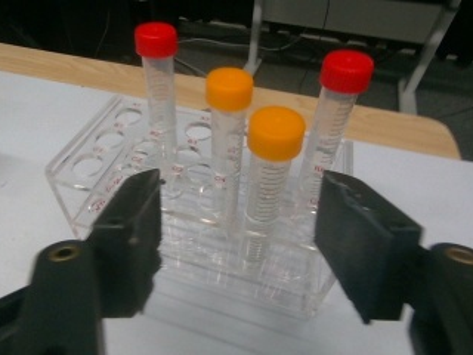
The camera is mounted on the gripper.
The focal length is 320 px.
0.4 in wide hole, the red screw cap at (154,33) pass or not No
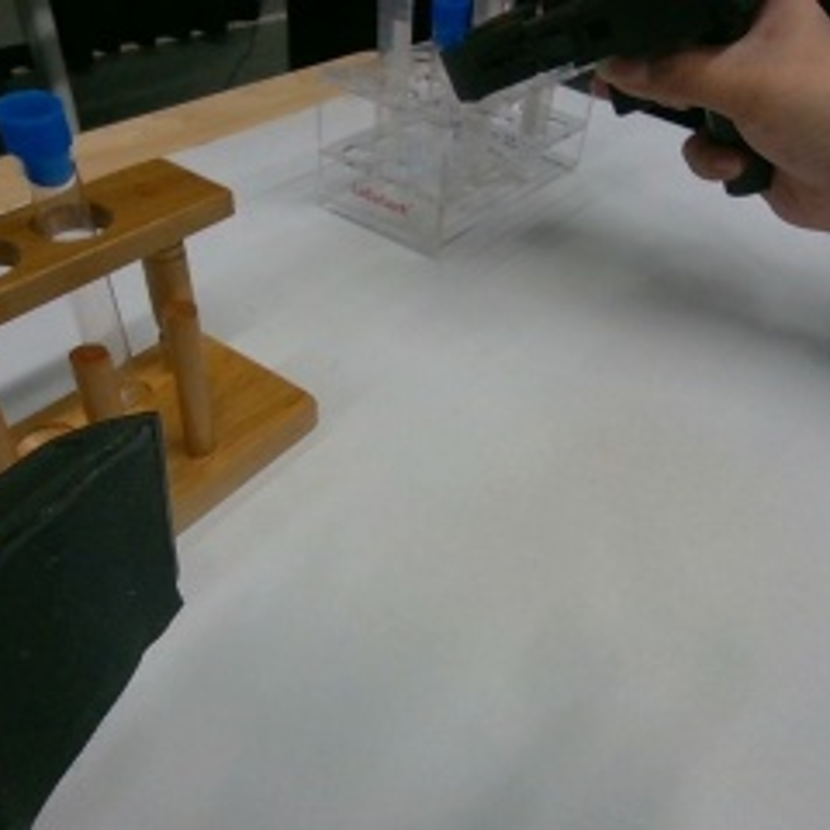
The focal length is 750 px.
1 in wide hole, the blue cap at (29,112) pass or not Yes
